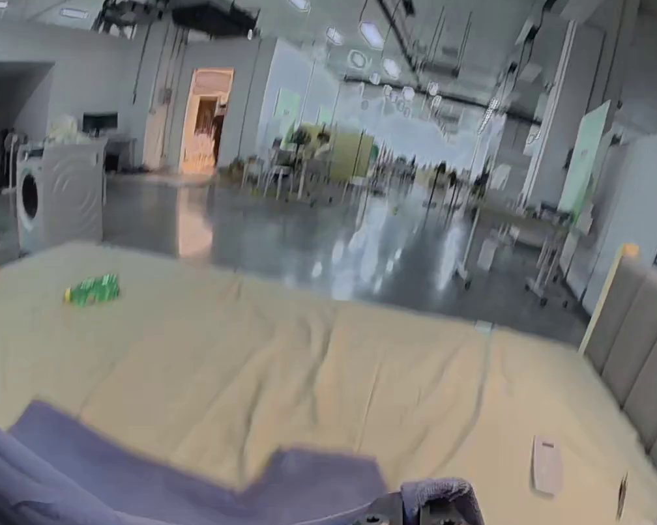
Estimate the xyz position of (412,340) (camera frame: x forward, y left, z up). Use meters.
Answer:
(0.867, -0.203, -0.189)

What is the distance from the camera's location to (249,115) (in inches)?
275.84

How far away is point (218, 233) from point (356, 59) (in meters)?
5.329

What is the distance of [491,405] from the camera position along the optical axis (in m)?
0.637

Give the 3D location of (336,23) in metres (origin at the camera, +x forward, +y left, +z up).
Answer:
(6.679, 0.109, 4.866)

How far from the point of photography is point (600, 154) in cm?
301.5

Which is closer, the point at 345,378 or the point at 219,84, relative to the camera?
the point at 345,378

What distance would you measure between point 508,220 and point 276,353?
9.079 feet

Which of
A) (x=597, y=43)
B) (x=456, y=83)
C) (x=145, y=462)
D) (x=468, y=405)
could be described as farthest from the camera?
(x=456, y=83)

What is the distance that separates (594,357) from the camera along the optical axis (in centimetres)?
87.5

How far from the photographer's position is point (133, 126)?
6756 mm

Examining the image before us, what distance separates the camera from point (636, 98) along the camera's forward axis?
14.012ft

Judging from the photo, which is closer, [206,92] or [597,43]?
[597,43]

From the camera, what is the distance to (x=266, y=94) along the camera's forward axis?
6883 millimetres

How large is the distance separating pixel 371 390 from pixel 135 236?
10.316 feet

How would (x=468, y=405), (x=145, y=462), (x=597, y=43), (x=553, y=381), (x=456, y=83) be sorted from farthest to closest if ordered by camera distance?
(x=456, y=83)
(x=597, y=43)
(x=553, y=381)
(x=468, y=405)
(x=145, y=462)

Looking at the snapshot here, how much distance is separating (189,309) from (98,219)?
7.934 ft

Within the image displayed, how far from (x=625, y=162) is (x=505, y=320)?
2.339 metres

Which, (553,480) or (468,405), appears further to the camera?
(468,405)

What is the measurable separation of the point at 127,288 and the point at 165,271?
6.50 inches

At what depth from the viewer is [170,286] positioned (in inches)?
38.93

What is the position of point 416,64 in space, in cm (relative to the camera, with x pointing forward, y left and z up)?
(666.5, -148.7, 399.9)

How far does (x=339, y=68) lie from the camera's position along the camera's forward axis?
276.22 inches
